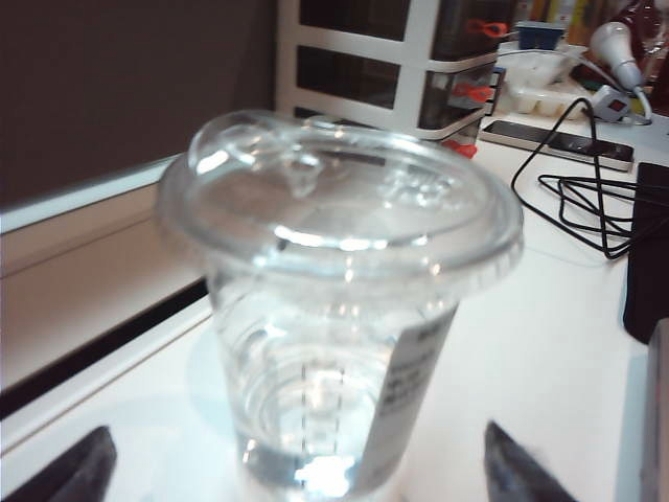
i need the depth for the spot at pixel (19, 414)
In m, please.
Approximately 0.181 meters.

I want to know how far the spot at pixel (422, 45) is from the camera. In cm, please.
Approximately 34.7 centimeters.

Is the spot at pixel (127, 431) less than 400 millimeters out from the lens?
Yes.

